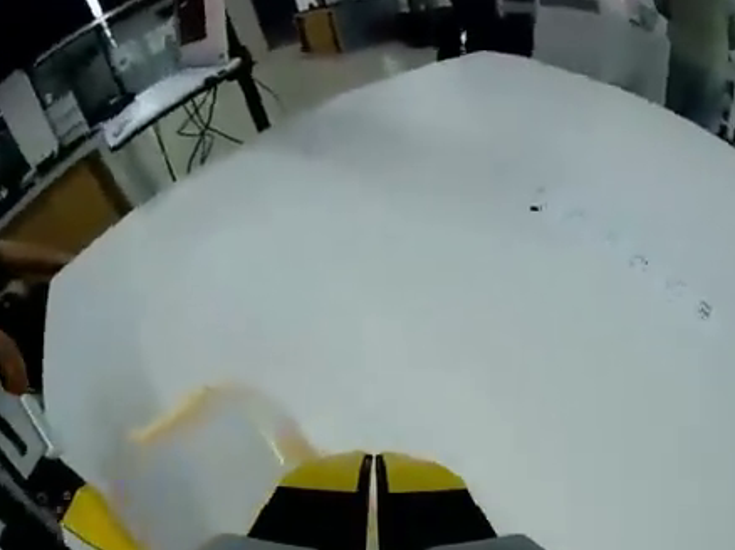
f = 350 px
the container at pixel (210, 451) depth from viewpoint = 8.9 inches
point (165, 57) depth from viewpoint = 161.4 inches
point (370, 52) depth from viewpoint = 154.8 inches
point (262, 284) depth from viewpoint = 13.3 inches
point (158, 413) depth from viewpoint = 10.0 inches
